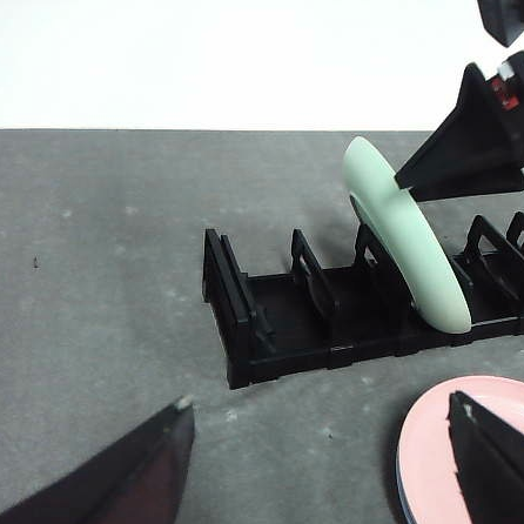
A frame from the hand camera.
the black rack at (307, 317) distance from lens (centimeters) = 51
left or right the black rack at (307, 317) = left
